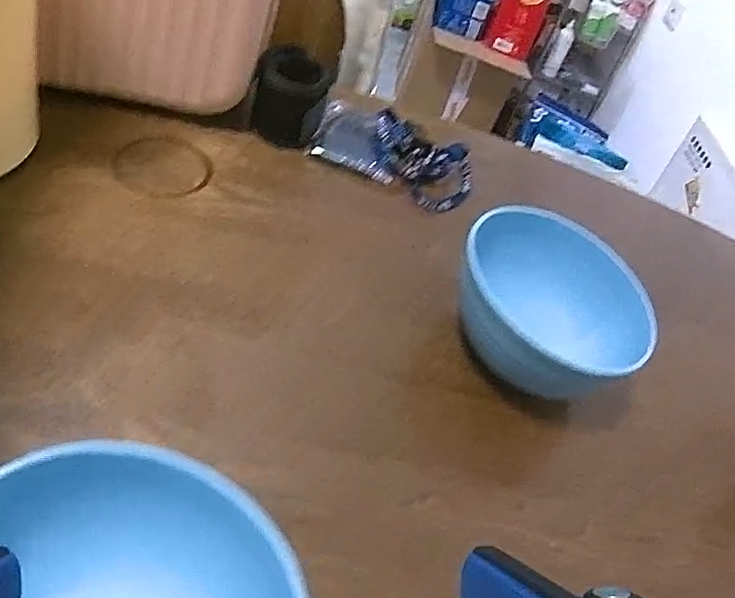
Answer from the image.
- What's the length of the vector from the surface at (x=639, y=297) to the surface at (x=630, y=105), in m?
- 1.695 metres
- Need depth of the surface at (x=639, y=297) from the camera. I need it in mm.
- 489 millimetres
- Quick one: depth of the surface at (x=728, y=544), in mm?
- 458 millimetres
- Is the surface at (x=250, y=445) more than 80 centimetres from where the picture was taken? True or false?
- False
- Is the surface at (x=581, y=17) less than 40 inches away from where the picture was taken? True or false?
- False
